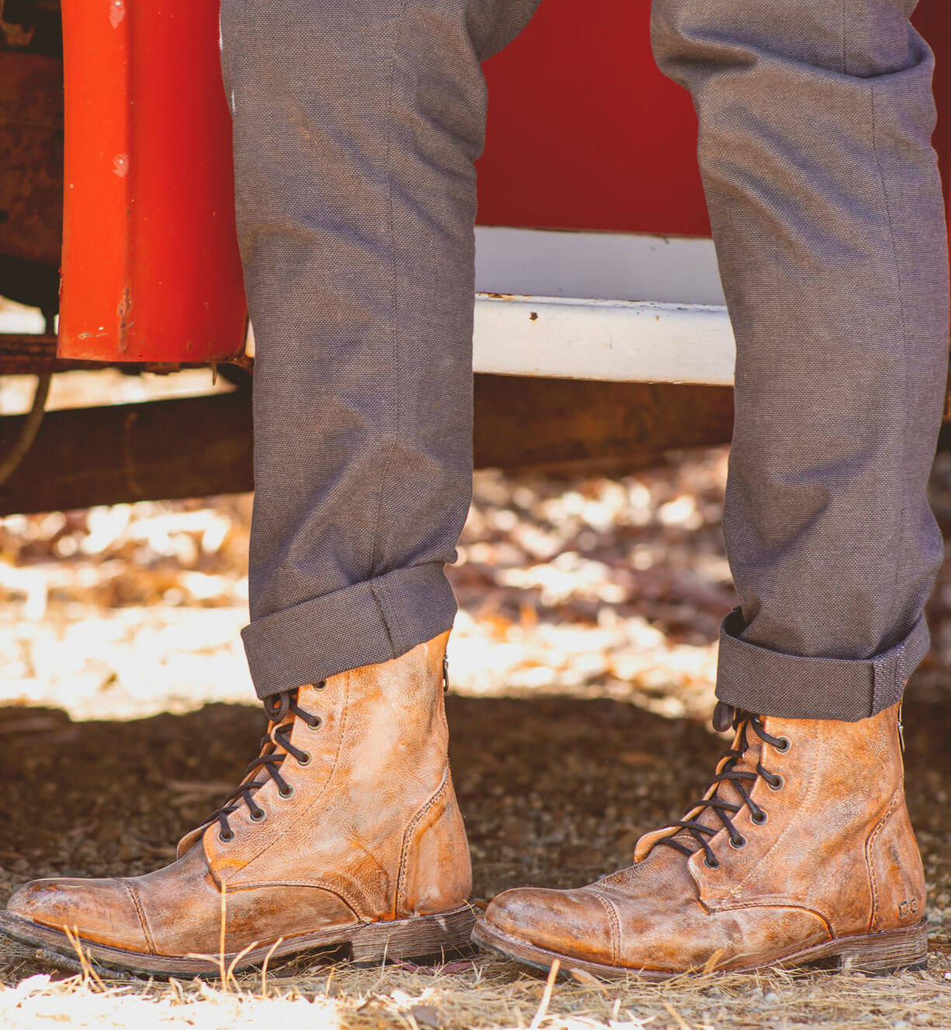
Q1. How far is the brown leather boot at pixel (x=751, y=869) from me, looking through this camera?
A1. Approximately 4.0 feet.

